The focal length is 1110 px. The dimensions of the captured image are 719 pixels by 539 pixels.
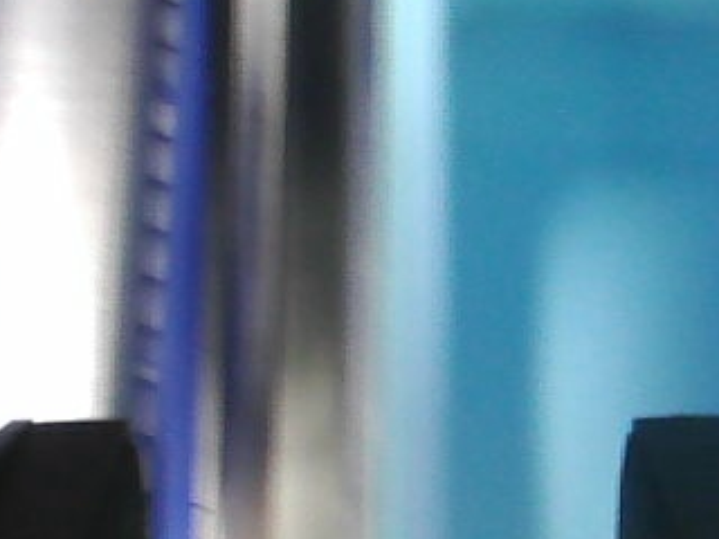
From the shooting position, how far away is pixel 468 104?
0.212 meters

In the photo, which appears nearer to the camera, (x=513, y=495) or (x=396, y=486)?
(x=396, y=486)

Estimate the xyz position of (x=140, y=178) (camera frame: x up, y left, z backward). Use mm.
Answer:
(18, 44, -223)

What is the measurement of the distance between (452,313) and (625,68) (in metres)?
0.060

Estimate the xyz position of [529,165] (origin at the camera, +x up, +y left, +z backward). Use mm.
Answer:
(19, -31, -201)

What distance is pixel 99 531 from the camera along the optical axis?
0.100 m

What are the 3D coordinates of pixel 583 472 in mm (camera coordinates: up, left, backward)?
(-37, -41, -211)

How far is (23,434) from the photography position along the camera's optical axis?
0.107 metres

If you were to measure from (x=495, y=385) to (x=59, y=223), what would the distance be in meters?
0.088

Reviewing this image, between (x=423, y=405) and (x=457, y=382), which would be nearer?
(x=423, y=405)

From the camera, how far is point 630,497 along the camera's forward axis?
0.109m

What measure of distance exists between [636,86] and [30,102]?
0.385 ft

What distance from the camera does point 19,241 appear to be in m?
0.214

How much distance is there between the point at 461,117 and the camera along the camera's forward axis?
221mm

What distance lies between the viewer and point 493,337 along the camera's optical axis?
206 millimetres

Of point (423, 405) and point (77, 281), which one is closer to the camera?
point (423, 405)

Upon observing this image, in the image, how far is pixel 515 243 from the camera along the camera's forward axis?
7.90 inches

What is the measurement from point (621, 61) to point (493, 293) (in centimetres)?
5.1

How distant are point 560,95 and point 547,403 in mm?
56

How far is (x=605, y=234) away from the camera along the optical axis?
20.2 centimetres

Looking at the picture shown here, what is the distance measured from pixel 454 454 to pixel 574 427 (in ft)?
0.082
